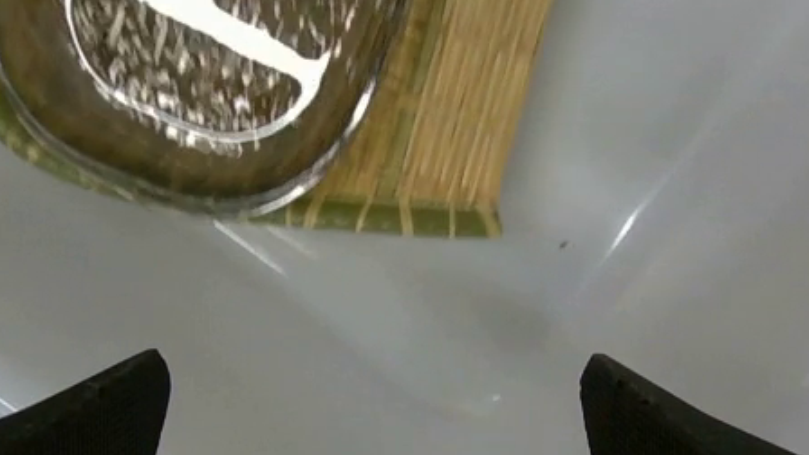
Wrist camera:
The lateral offset of the smoky-grey translucent dish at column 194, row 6 from the gripper fingertips is 6.8 centimetres left.
Depth-wise, along the approach, the smoky-grey translucent dish lies in front of the fingers by 15.1 centimetres.
